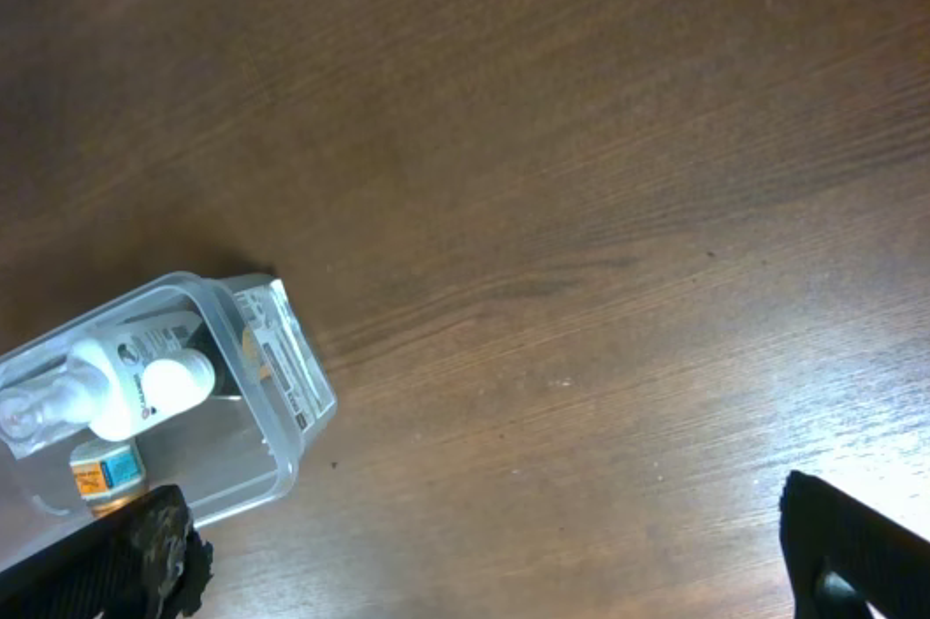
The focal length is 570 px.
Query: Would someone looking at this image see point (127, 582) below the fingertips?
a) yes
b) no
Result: a
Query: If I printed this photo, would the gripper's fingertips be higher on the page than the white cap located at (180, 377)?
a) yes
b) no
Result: b
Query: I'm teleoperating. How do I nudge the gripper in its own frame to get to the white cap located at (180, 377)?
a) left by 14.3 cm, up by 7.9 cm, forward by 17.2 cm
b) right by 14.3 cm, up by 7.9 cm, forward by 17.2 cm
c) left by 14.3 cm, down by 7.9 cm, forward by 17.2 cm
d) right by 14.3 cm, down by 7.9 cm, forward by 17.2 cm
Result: c
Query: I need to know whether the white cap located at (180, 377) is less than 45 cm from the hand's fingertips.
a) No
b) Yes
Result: b
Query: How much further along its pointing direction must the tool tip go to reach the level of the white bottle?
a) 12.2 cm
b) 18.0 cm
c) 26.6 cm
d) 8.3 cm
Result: b
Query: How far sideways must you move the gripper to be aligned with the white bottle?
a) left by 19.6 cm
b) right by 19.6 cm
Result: a
